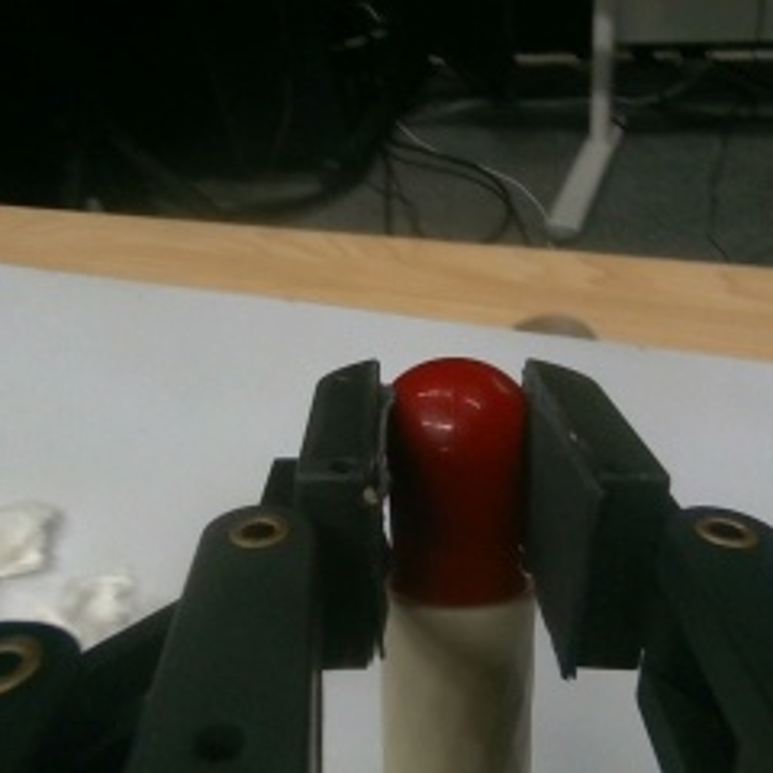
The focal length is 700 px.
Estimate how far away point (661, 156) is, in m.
1.613
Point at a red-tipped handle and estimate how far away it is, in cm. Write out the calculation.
Position in the image: (455, 423)
Edge pixels: (455, 359), (455, 603)
Apparent size = 603 - 359 = 244 px
Real size ≈ 3.2 cm
Distance = focal length · real size / apparent size = 700 · 3.2 / 244 = 9.2 cm
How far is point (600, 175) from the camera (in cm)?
156.8
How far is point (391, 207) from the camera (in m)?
1.689
